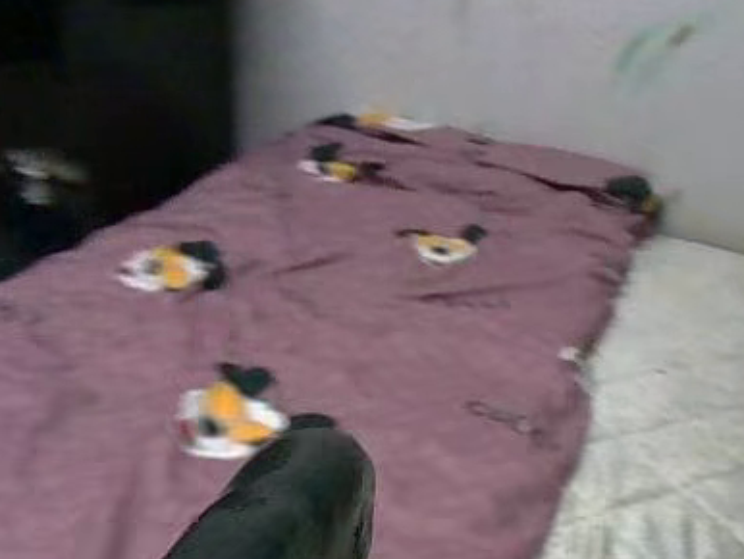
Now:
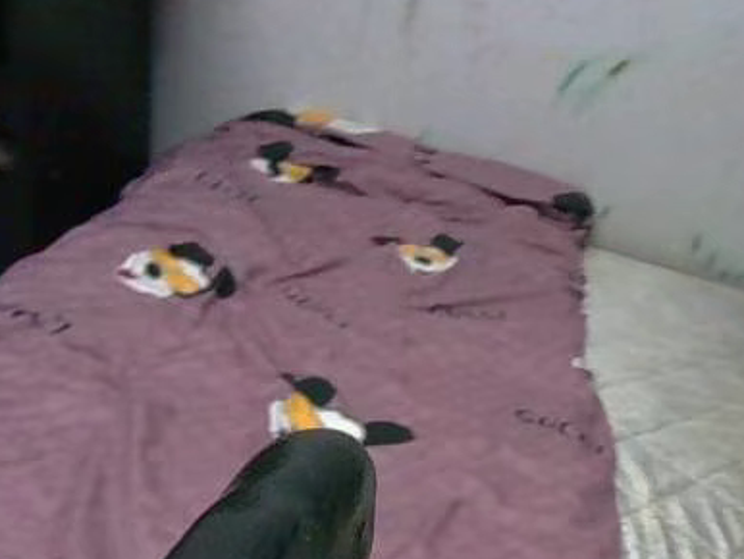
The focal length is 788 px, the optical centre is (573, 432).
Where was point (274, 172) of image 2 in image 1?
[321, 172]
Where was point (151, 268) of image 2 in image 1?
[153, 265]
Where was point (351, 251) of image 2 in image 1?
[363, 244]
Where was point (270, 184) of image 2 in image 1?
[312, 183]
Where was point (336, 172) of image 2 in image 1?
[383, 169]
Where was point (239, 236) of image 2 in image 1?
[252, 232]
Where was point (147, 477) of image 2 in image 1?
[25, 463]
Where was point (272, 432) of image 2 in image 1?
[181, 421]
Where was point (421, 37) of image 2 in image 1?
[473, 26]
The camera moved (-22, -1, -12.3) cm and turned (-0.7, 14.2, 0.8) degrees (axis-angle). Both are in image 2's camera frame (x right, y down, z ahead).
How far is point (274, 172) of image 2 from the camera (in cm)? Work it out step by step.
Match in image 1: (321, 172)
Lens distortion: small
Without the rotation = (321, 172) rotated by (0.7, -14.2, -0.8) degrees = (76, 134)
Disparity in x = 76 − 274 = -198 px
Pixels from centre = 76 − 573 = -497 px
Depth = (focal length × move right − pixels from centre × move ahead) / disparity = (788 × (-22) − (-497) × (-12.3)) / (-198) = (-17336 − 6113.1) / (-198) = -23449.1 / (-198) = 118.4 cm
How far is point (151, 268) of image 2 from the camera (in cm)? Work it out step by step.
Match in image 1: (153, 265)
Lens distortion: small
Without the rotation = (153, 265) rotated by (0.7, -14.2, -0.8) degrees = (-148, 230)
Disparity in x = -148 − 151 = -299 px
Pixels from centre = -148 − 573 = -721 px
Depth = (focal length × move right − pixels from centre × move ahead) / disparity = (788 × (-22) − (-721) × (-12.3)) / (-299) = (-17336 − 8868.3) / (-299) = -26204.3 / (-299) = 87.6 cm
